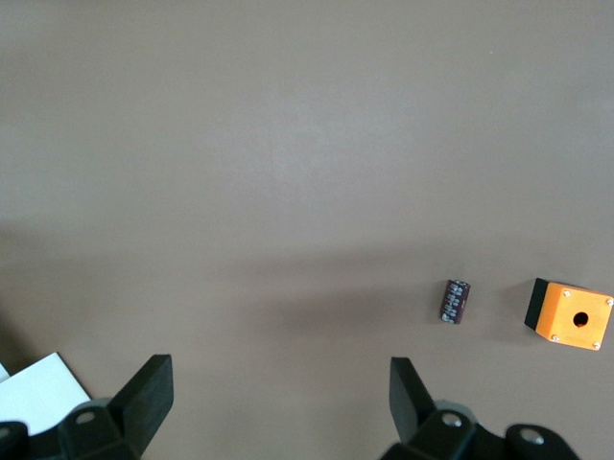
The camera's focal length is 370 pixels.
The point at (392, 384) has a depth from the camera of 14.0 centimeters.
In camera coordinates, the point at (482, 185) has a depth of 55.3 centimeters.
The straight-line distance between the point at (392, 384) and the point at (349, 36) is 52.2 centimeters.
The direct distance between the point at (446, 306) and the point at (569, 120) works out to 32.7 centimeters.
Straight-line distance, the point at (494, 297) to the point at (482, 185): 17.5 centimeters.
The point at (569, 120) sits 53.8 centimeters from the camera.
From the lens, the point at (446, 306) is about 56.0 centimeters away.
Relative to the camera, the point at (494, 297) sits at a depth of 57.1 centimeters.
